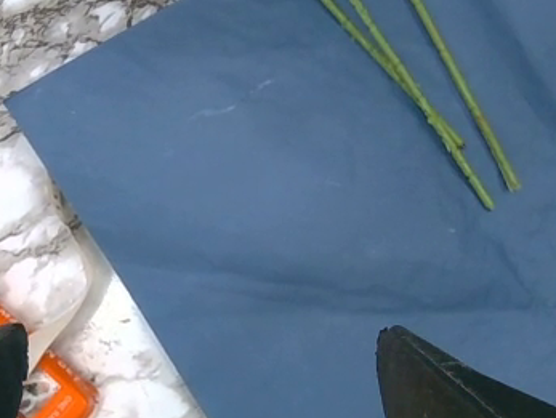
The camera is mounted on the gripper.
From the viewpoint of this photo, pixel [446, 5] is 38.2cm away.
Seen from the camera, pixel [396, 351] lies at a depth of 13.6cm.
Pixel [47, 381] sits 34.1cm from the camera.
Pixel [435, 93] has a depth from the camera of 38.0cm.
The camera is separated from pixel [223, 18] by 37.7cm.
